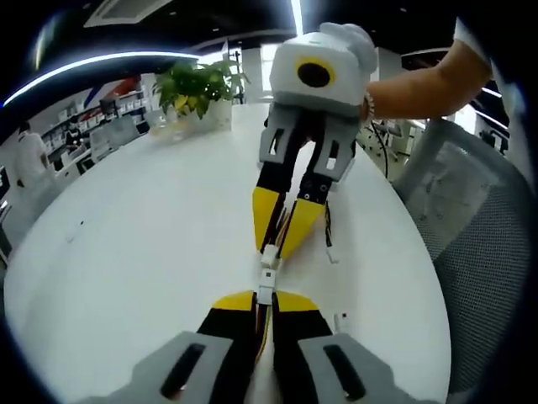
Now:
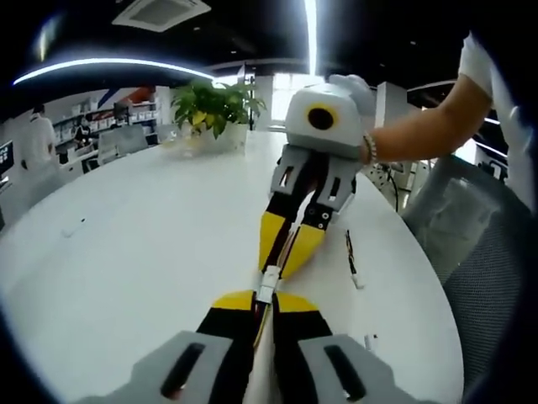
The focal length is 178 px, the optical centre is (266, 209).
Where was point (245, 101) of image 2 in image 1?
[226, 78]
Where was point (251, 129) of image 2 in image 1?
[241, 102]
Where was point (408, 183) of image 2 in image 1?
[407, 148]
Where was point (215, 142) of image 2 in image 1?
[200, 123]
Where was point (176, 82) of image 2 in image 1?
[160, 68]
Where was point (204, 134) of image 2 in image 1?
[189, 116]
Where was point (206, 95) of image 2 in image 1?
[185, 79]
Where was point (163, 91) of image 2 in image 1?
[149, 78]
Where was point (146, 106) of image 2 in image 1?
[134, 95]
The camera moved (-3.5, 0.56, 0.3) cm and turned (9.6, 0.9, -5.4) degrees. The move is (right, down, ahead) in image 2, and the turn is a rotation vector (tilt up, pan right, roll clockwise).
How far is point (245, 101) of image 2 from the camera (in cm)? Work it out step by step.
Same point in image 1: (226, 78)
Lens distortion: too large to triangulate
Depth ≈ 58.6 cm
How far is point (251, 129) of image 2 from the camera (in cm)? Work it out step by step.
Same point in image 1: (241, 102)
Lens distortion: too large to triangulate
Depth ≈ 215.4 cm
